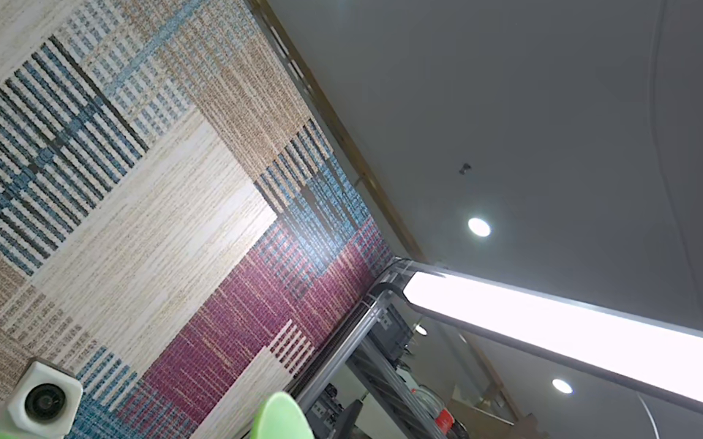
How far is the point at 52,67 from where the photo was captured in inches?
20.97

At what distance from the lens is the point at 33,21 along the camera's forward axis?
0.518 meters

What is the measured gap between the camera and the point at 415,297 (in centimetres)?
83.1

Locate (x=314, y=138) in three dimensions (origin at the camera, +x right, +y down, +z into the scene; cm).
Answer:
(-6.5, -11.2, 77.4)

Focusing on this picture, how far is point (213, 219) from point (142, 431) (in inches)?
12.17

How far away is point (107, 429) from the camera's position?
60.9cm

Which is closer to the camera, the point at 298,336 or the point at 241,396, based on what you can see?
the point at 241,396

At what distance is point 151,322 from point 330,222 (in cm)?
32.6

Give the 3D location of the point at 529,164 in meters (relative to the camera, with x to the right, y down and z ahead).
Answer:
(0.709, -0.197, 2.345)

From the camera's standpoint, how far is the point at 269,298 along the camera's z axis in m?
0.761

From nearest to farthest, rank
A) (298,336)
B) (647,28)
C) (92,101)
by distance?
1. (92,101)
2. (298,336)
3. (647,28)

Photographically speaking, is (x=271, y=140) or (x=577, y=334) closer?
(x=577, y=334)

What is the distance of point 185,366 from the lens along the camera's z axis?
0.678 m

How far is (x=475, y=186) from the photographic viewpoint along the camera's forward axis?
8.790 feet

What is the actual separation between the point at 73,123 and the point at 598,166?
2.005 meters

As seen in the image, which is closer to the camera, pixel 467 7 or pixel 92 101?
pixel 92 101

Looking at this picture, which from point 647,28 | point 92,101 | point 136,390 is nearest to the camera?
point 92,101

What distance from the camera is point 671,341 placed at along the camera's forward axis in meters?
0.597

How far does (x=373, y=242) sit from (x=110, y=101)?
0.485 meters

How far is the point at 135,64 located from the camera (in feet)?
1.944

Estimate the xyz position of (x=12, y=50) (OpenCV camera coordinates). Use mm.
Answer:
(-376, -178, 506)

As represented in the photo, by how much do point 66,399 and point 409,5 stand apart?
208.9 centimetres

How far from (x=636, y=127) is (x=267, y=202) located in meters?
1.607
